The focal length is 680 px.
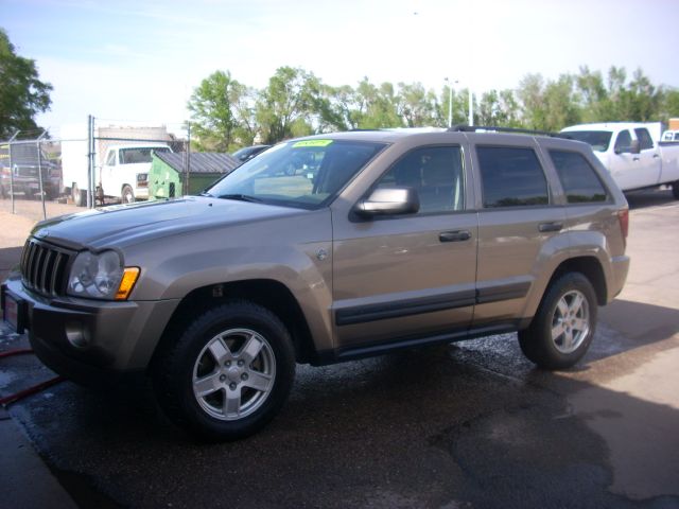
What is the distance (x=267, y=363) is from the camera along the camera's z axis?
13.0ft

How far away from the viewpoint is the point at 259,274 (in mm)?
3809

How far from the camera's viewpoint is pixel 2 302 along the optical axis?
436 cm

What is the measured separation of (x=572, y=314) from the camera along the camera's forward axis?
5484 millimetres

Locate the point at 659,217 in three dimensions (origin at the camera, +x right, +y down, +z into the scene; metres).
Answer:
(7.32, -0.84, 15.57)

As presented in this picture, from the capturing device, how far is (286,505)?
3.23m

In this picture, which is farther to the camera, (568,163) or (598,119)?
(598,119)

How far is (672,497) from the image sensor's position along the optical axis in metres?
3.43

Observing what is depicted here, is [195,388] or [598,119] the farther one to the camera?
[598,119]

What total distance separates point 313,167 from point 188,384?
1790mm

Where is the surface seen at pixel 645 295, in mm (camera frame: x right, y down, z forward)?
(3656, 488, 8133)

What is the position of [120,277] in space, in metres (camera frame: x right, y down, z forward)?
(-1.12, 0.12, 3.49)

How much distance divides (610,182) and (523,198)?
1163 millimetres

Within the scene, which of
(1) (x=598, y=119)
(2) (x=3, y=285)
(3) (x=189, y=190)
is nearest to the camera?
(2) (x=3, y=285)

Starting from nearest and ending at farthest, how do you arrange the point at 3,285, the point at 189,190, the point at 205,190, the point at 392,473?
1. the point at 392,473
2. the point at 3,285
3. the point at 205,190
4. the point at 189,190

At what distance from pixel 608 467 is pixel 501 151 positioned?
2.38 metres

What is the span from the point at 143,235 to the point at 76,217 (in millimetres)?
937

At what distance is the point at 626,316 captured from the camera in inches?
284

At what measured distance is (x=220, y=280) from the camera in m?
3.70

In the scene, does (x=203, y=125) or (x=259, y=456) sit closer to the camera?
(x=259, y=456)

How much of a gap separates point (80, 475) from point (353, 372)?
232 cm

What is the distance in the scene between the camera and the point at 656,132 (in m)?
22.4

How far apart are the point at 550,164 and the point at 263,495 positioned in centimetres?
343
